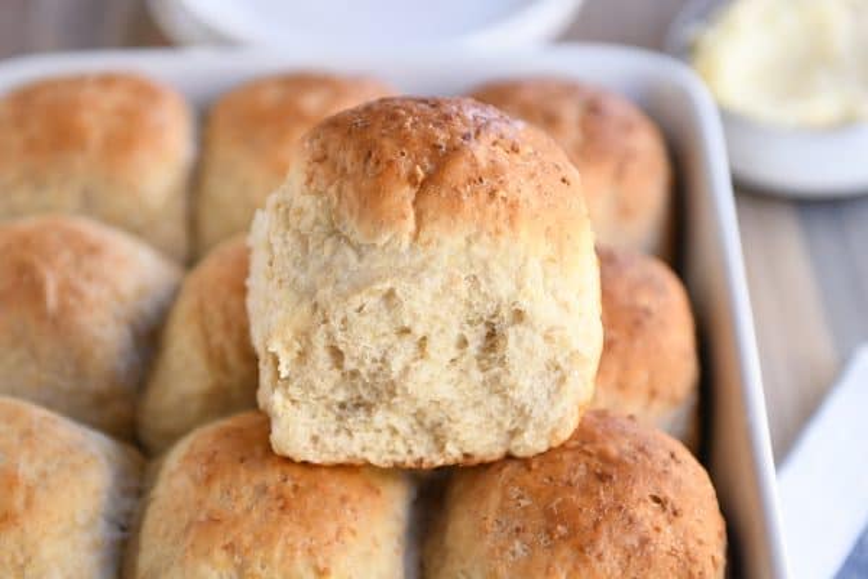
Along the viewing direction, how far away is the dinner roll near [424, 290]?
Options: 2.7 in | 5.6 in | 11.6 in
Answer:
11.6 in
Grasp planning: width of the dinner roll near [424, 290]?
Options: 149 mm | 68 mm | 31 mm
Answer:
68 mm
